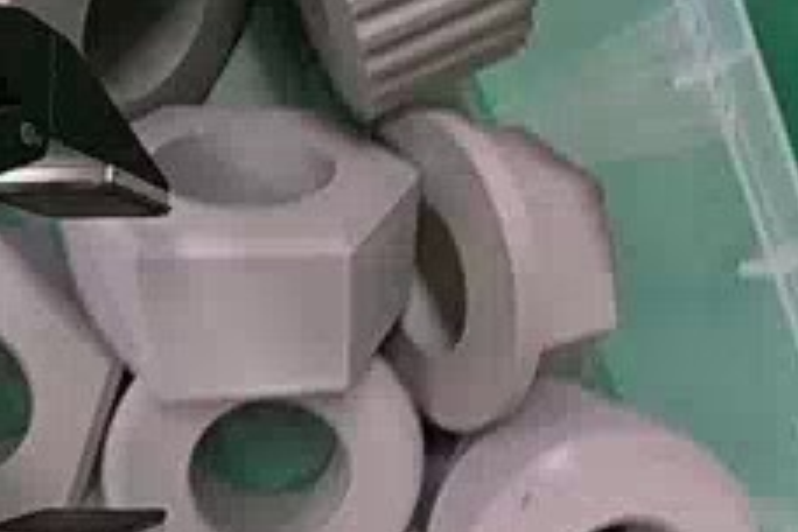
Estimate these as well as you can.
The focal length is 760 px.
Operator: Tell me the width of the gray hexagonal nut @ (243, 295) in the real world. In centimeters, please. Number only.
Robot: 9.1
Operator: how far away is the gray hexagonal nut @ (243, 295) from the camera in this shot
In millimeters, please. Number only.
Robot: 185
